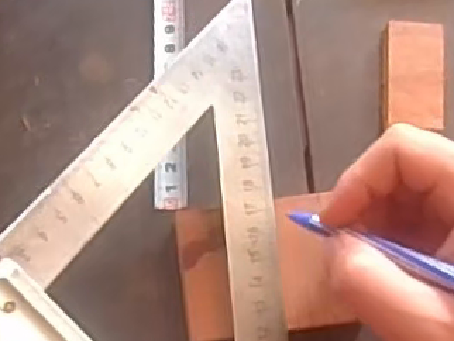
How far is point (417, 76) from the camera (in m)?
0.401
